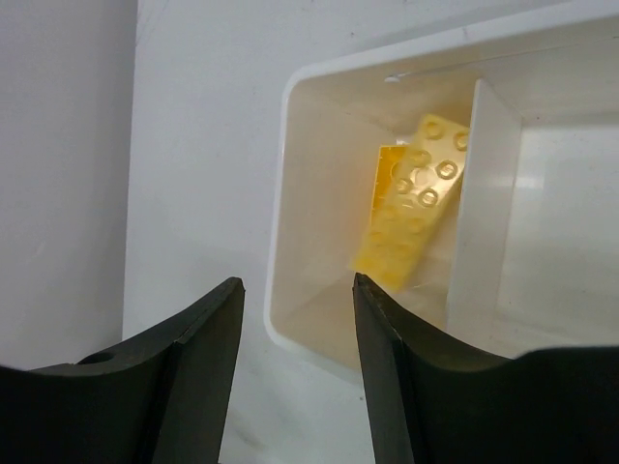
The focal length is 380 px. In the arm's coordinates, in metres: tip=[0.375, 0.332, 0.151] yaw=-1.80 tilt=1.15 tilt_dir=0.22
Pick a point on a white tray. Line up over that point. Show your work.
White tray: at (518, 279)
Going straight down, the gripper lands at: (429, 278)
Error right in the image ≈ 0.045 m
Error up in the image ≈ -0.001 m
Image right, in the arm's axes = (cos(yaw), sin(yaw)) = (cos(-1.80), sin(-1.80)) = (-0.227, -0.974)
Image up, in the arm's axes = (-sin(yaw), cos(yaw)) = (0.974, -0.227)
Move = error right × image right + error up × image up = 0.045 × (-0.227, -0.974) + (-0.001) × (0.974, -0.227) = (-0.011, -0.044) m
Target = tip + move = (0.375, 0.332) + (-0.011, -0.044) = (0.364, 0.288) m
Distance to move = √((-0.011)² + (-0.044)²) = 0.045 m
Lined up already (within 0.02 m)? 0.045 ≥ 0.02, so no
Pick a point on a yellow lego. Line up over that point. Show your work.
Yellow lego: at (427, 181)
Going straight down, the gripper lands at: (429, 278)
Error right in the image ≈ 0.011 m
Error up in the image ≈ 0.053 m
Image right, in the arm's axes = (cos(yaw), sin(yaw)) = (cos(-1.80), sin(-1.80)) = (-0.227, -0.974)
Image up, in the arm's axes = (-sin(yaw), cos(yaw)) = (0.974, -0.227)
Move = error right × image right + error up × image up = 0.011 × (-0.227, -0.974) + 0.053 × (0.974, -0.227) = (0.049, -0.023) m
Target = tip + move = (0.375, 0.332) + (0.049, -0.023) = (0.424, 0.309) m
Distance to move = √(0.049² + (-0.023)²) = 0.054 m
Lined up already (within 0.02 m)? 0.054 ≥ 0.02, so no
